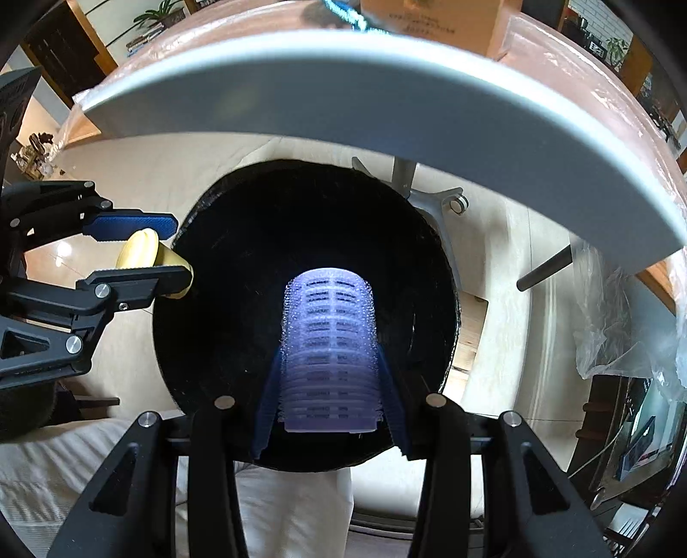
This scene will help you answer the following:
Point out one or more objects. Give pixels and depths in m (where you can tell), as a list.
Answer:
- roller [329, 343]: 0.103 m
- bin [223, 300]
- gold lid [137, 253]: 0.103 m

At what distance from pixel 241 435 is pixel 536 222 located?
1.22 metres

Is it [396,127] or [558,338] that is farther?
[558,338]

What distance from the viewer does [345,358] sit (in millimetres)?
101

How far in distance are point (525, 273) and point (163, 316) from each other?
42.39 inches

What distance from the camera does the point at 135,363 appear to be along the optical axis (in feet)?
2.75

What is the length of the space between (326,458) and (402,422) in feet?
0.37

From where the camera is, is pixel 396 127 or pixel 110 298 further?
pixel 110 298

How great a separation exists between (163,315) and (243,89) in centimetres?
15.6

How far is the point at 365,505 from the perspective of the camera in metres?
0.65

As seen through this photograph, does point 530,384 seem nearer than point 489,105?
No

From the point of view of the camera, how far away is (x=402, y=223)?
19.0 cm

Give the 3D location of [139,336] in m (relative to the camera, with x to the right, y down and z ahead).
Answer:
(-0.797, 0.194, 0.866)

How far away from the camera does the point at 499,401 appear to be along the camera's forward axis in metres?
0.71

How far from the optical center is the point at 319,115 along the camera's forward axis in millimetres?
67

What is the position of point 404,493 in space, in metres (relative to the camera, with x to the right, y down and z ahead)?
(0.236, 0.670, 0.655)

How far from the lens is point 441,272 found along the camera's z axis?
181 mm

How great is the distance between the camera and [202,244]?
0.594 feet
